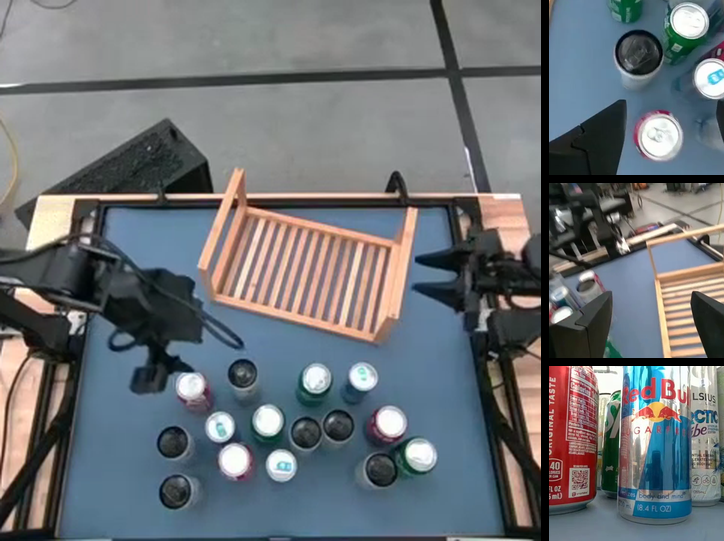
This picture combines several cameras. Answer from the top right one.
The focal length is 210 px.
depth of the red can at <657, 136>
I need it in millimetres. 242 millimetres
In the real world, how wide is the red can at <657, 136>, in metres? 0.056 metres
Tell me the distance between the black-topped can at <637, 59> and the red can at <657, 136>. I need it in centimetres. 9.4 centimetres
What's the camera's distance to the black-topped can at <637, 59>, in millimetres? 231 millimetres
